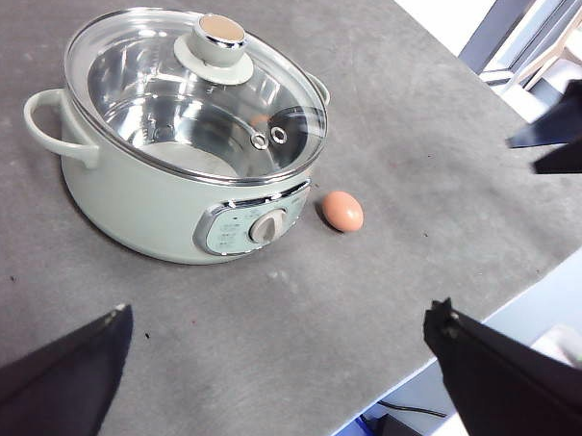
Depth of the pot side handle at (87, 152) from the viewer? Use millimetres. Digits only. 337
How much reach is still needed along the approach axis to get level with the round knob at (268, 228)? Use millimetres. Digits only. 253
Say how far the tool tip is from the egg at (343, 214). Use millimetres. Digits only. 409
Is my end effector aligned on the round knob at (268, 228) inside 30 mm? Return a boolean. False
